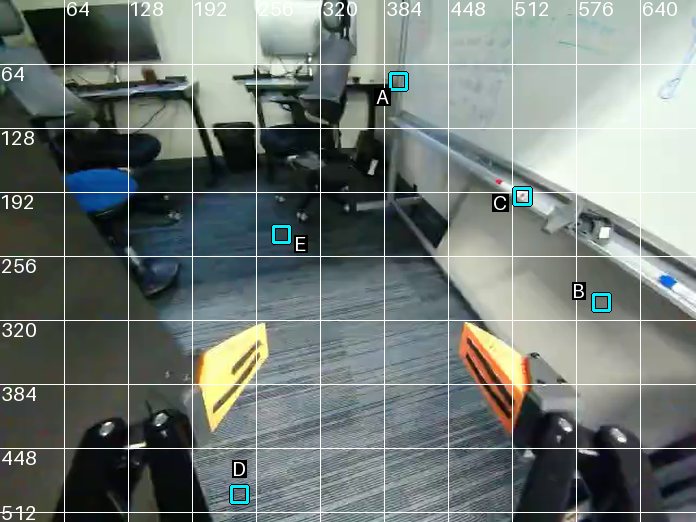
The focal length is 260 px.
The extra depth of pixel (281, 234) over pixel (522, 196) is one hundred two centimetres.
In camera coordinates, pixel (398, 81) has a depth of one hundred forty-nine centimetres.
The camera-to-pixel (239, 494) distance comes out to seventy-seven centimetres.
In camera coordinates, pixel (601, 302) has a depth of seventy-nine centimetres.
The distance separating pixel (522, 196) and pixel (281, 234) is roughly one hundred forty-five centimetres.
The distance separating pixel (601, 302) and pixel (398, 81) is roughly one hundred forty-nine centimetres.
